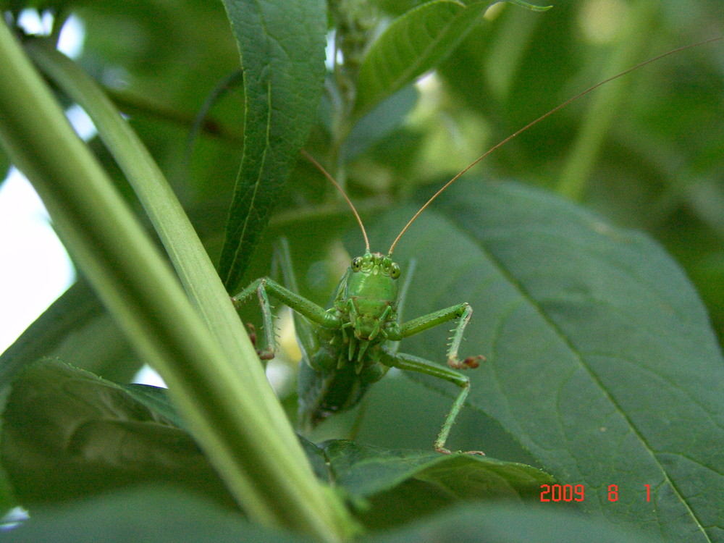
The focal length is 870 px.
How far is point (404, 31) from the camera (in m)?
0.093
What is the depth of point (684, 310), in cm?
9.6
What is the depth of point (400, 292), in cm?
10.7
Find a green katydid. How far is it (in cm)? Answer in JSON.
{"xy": [373, 320], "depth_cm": 10.1}
